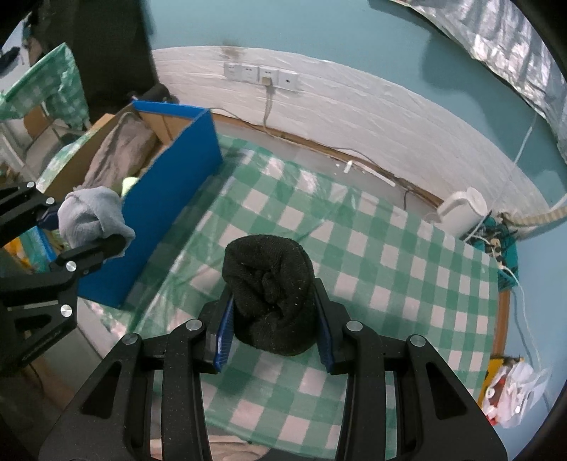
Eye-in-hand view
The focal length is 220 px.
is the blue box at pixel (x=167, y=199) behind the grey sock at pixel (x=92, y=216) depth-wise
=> yes
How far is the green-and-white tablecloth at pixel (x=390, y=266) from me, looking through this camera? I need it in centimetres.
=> around 29.8cm
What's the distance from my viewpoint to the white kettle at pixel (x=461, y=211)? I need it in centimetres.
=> around 55.4cm
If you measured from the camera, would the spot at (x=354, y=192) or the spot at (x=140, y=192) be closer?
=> the spot at (x=140, y=192)
